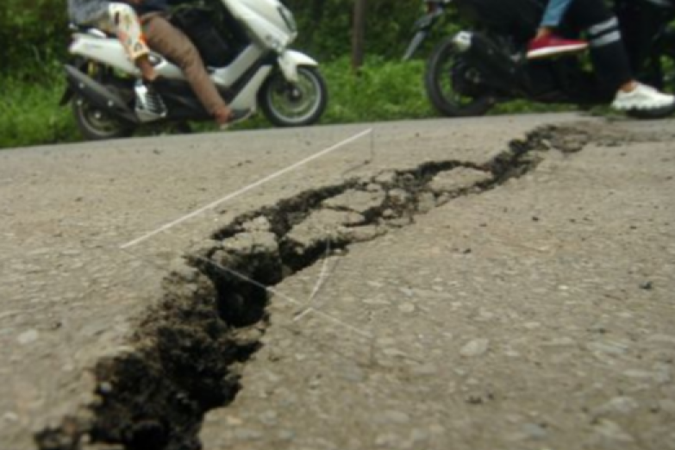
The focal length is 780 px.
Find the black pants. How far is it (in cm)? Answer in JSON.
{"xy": [602, 37], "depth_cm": 481.9}
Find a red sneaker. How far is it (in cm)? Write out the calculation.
Pixel: (553, 46)
Edge pixels: (526, 50), (586, 43)
Size in pixels = sqrt((586 - 526)**2 + (50 - 43)**2) = 60 px
Real size ~ 38.4 cm
Distance from the camera = focal length * real size / size in pixels = 780 * 38.4 / 60 = 499.2 cm
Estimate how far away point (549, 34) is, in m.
4.937
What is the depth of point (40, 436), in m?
1.635
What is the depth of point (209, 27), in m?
5.742
